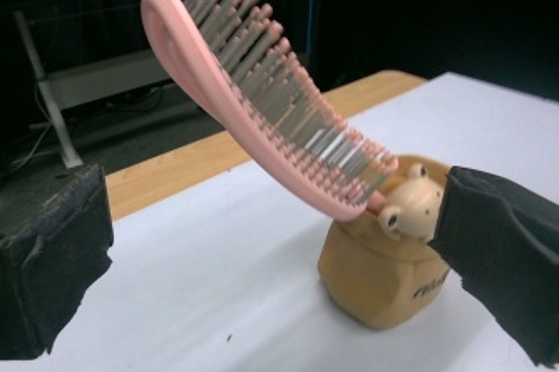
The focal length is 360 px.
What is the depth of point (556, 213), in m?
0.069
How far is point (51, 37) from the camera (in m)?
1.355
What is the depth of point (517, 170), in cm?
34.4
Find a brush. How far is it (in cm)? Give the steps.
Pixel: (221, 49)
Opposite edges: (229, 133), (299, 63)
Span in pixels = sqrt((299 - 229)^2 + (133 - 63)^2) = 99 px
Actual span ≈ 3.0 cm
Depth = focal length * actual span / span in pixels = 360 * 3.0 / 99 = 10.9 cm
